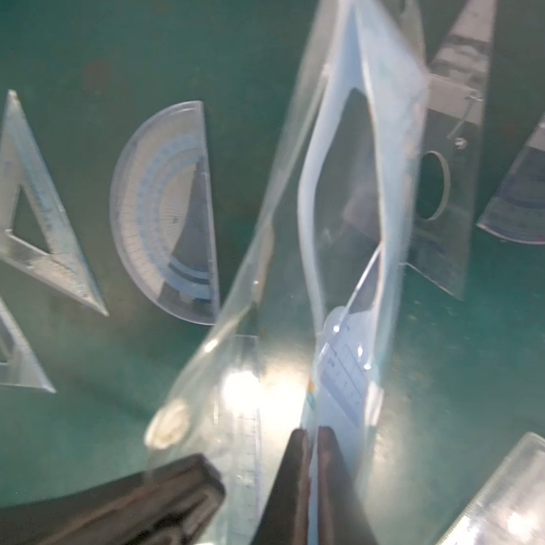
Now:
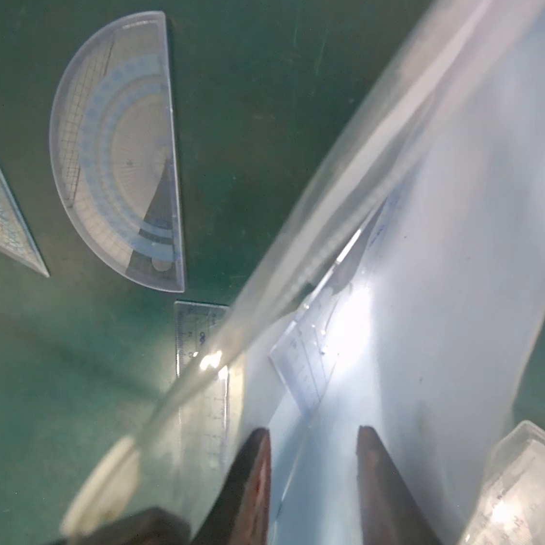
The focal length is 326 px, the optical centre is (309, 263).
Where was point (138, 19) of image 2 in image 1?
[181, 107]
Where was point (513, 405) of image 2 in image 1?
[518, 418]
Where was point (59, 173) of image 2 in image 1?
[118, 231]
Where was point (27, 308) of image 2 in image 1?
[89, 343]
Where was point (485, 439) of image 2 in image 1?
[496, 452]
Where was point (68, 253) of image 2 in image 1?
[124, 296]
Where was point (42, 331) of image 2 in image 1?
[101, 362]
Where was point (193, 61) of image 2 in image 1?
[224, 137]
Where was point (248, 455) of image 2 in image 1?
on the gripper
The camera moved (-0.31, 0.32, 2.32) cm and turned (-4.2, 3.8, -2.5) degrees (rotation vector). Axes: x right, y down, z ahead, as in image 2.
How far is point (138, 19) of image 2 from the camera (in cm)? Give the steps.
In image 1: (181, 107)
Lens distortion: small, but non-square pixels can throw off triangulation
Estimated depth ≈ 12.8 cm
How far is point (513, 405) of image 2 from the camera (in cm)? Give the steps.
In image 1: (518, 418)
Lens distortion: small, but non-square pixels can throw off triangulation
Estimated depth ≈ 14.2 cm
